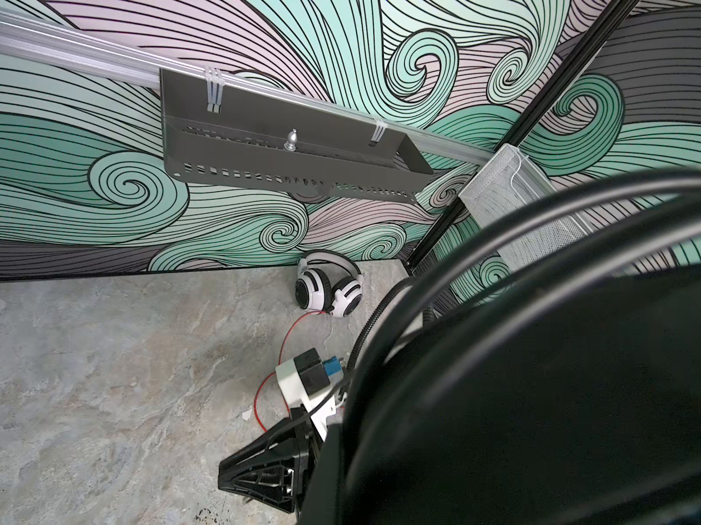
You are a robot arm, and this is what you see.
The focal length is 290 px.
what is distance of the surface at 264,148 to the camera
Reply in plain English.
Relative to the camera, the surface at 264,148 sits at a depth of 35.4 cm.
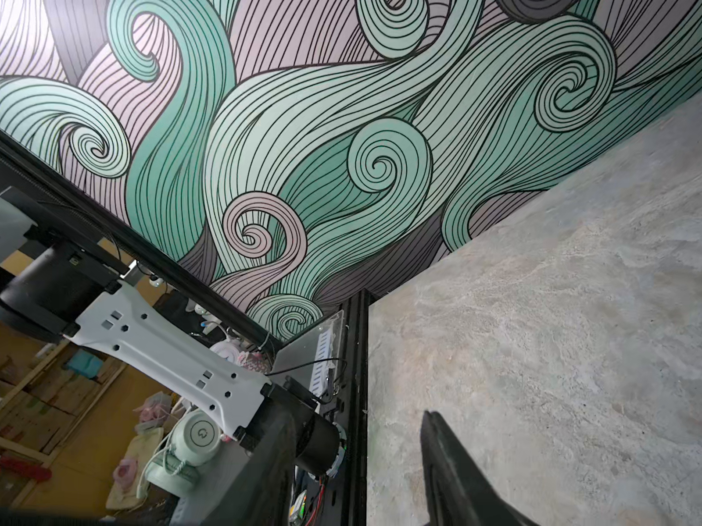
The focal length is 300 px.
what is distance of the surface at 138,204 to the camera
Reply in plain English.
Relative to the camera, the surface at 138,204 sits at a depth of 59.5 cm.
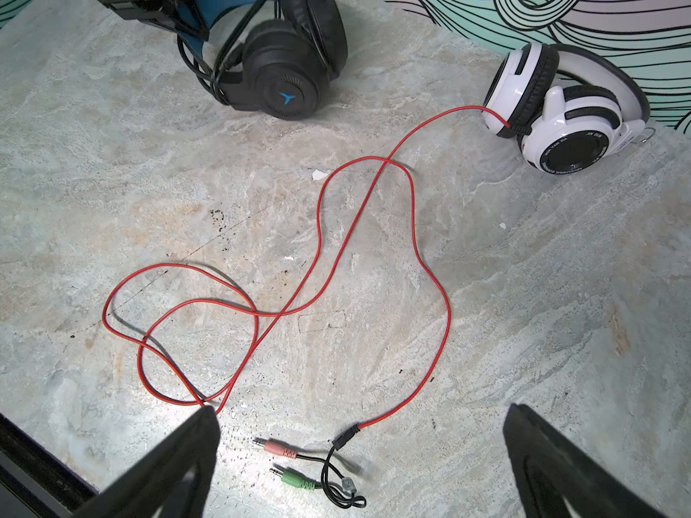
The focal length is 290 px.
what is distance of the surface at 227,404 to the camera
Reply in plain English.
Relative to the camera, the surface at 227,404 sits at a depth of 32.5 cm.
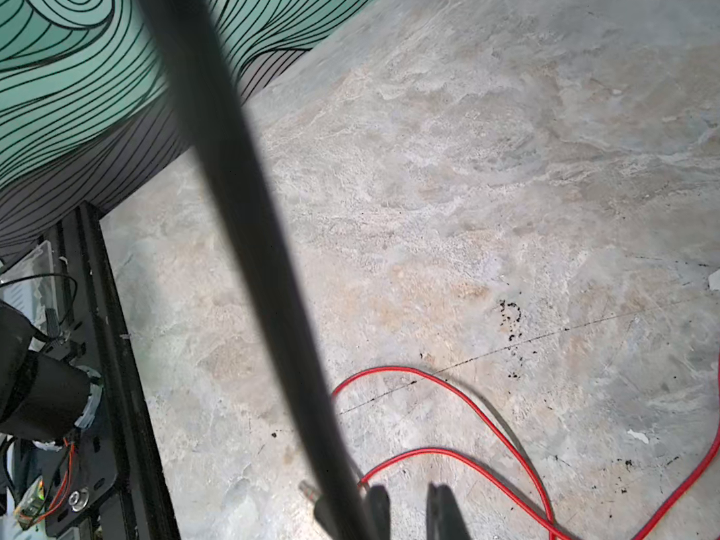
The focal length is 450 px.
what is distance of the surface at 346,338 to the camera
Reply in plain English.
Relative to the camera, the surface at 346,338 sits at a depth of 37.4 cm.
